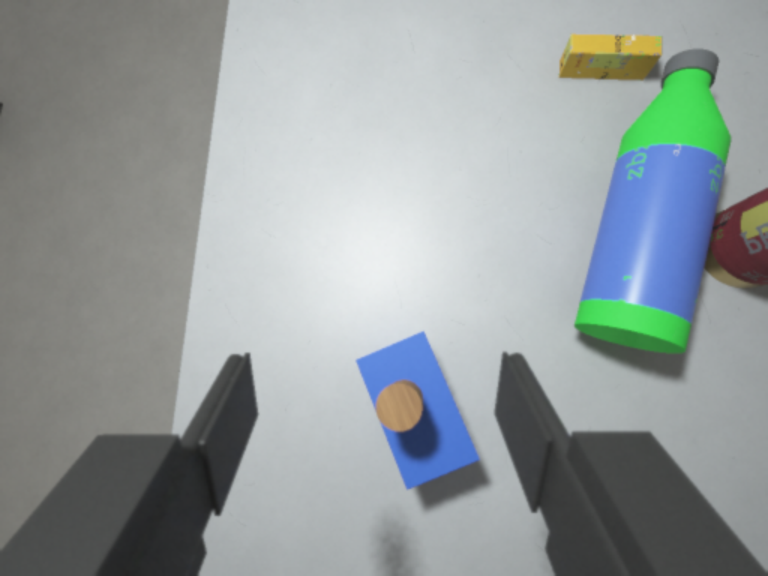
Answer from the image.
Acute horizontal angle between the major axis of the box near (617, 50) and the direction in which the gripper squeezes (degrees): 7
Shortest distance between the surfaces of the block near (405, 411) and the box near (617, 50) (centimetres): 22.1
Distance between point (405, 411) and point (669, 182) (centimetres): 19.9
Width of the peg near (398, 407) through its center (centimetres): 2.2
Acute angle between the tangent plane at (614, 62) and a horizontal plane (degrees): 89
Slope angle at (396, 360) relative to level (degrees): 0
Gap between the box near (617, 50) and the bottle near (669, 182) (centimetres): 0.7
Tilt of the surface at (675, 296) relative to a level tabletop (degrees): 17
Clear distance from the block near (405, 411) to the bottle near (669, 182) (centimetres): 8.9
